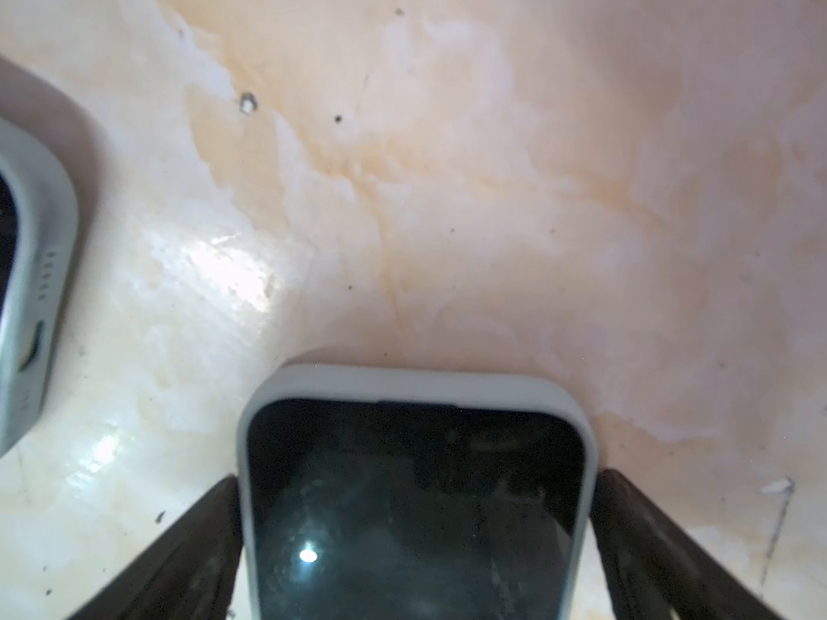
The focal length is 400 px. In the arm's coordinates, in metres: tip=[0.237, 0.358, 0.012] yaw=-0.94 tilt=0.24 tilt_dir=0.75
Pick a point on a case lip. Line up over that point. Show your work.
Case lip: pixel (506, 392)
Where the gripper would land: (421, 498)
Offset right in the image ≈ 0.017 m
Offset up in the image ≈ 0.031 m
Image right, in the arm's axes = (cos(yaw), sin(yaw)) = (cos(-0.94), sin(-0.94)) = (0.590, -0.808)
Image up, in the arm's axes = (-sin(yaw), cos(yaw)) = (0.808, 0.590)
Move = offset right · image right + offset up · image up = 0.017 · (0.590, -0.808) + 0.031 · (0.808, 0.590) = (0.035, 0.005) m
Goal = tip + move = (0.237, 0.358) + (0.035, 0.005) = (0.272, 0.363) m
Distance to move = √(0.035² + 0.005²) = 0.035 m
Already lined up (within 0.02 m)? 0.035 ≥ 0.02, so no
